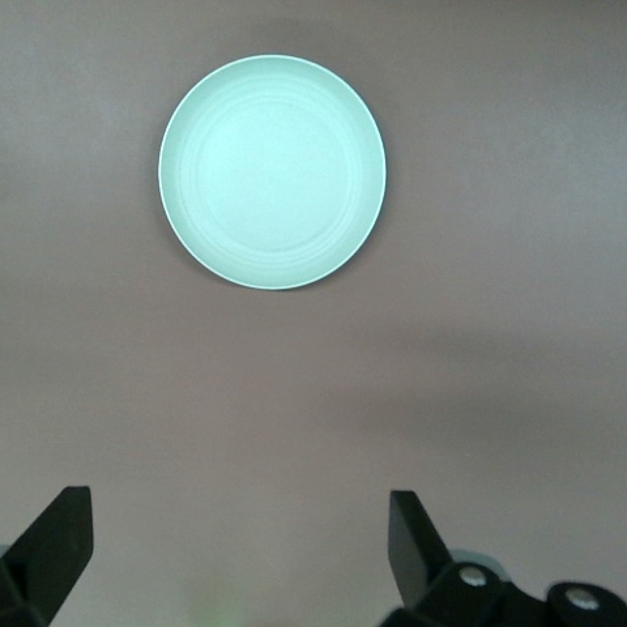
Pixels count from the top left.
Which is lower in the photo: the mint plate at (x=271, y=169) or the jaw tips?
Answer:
The jaw tips.
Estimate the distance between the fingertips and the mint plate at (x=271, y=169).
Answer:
0.41 m.
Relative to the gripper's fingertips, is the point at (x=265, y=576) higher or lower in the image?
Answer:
Lower.
